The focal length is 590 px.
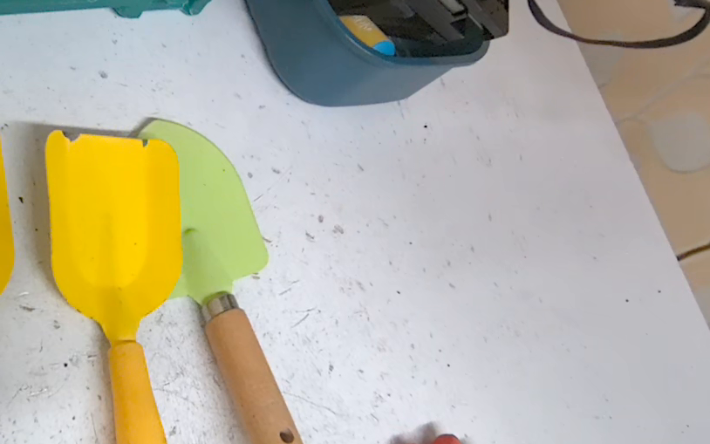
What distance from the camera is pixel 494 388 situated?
0.432m

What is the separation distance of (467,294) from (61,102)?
29.9 centimetres

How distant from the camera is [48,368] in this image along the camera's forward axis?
0.234 metres

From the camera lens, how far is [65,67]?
11.73 inches

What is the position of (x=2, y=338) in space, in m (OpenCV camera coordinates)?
(-0.153, 0.048, 0.224)

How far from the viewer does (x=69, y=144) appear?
0.854ft

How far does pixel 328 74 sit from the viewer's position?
0.390 metres

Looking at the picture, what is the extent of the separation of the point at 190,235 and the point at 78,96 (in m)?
0.095

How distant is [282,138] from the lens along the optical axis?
15.31 inches

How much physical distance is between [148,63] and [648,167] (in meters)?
0.593

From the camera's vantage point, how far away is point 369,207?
0.419m

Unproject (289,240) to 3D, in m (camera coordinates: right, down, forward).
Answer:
(-0.041, 0.010, 0.360)

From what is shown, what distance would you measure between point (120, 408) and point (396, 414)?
17.9cm

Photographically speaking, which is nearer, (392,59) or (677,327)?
(392,59)

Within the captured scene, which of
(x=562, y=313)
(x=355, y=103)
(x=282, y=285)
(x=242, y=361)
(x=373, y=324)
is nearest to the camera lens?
(x=242, y=361)

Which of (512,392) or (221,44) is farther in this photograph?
(512,392)

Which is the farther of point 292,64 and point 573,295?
point 573,295

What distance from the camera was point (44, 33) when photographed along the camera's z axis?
297mm

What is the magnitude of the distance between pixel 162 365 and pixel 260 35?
225 millimetres

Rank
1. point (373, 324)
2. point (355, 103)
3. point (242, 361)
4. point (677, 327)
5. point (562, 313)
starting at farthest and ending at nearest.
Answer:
point (677, 327)
point (562, 313)
point (355, 103)
point (373, 324)
point (242, 361)

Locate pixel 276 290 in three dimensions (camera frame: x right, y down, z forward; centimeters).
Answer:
(-4.6, 3.7, 34.0)

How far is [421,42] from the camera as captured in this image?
424 mm

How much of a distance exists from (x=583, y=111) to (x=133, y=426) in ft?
1.866
